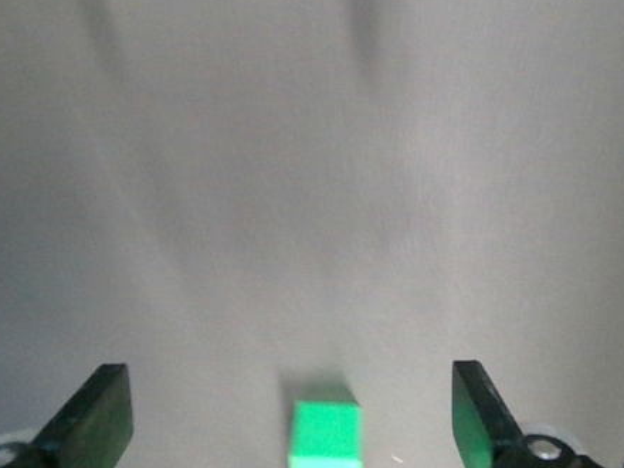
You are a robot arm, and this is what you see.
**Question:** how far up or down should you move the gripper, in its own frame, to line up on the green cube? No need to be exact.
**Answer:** 9 cm down

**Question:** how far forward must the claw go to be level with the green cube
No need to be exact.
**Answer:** 12 cm

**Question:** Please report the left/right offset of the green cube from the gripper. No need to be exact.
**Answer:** 1 cm to the right

